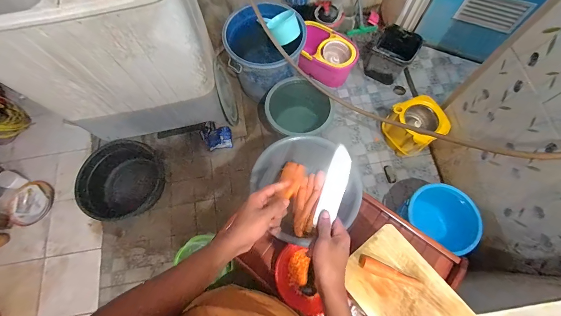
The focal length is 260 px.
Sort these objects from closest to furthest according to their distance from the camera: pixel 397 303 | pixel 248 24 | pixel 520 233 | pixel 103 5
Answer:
pixel 397 303 → pixel 103 5 → pixel 520 233 → pixel 248 24

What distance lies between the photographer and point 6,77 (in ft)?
3.00

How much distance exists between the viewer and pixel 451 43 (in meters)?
1.59

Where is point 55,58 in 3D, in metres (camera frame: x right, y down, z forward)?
(-0.757, -0.336, 0.880)

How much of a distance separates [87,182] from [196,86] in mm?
864

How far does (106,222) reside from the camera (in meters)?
1.40

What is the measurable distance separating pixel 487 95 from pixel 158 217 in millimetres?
1675

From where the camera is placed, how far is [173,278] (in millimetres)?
384

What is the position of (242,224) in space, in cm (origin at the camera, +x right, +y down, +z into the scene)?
(-6.1, 10.7, 41.8)

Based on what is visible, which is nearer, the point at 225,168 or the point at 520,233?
the point at 520,233

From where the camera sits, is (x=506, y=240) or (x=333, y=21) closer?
(x=506, y=240)

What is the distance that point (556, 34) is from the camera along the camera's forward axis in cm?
78.7

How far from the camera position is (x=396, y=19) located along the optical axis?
66.44 inches

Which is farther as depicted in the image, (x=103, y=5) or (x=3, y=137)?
(x=3, y=137)

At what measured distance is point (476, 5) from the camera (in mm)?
1367

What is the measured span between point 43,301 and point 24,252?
288 millimetres

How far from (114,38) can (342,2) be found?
136.7 cm

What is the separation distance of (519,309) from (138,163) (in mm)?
1696

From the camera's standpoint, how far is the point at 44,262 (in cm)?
132.7

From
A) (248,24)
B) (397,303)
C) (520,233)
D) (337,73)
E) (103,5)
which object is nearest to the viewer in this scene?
(397,303)

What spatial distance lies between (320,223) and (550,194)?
0.93 m

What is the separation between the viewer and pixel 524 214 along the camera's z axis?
0.95 m

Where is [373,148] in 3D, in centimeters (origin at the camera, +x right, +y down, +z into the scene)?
(55.1, -5.7, 152.7)
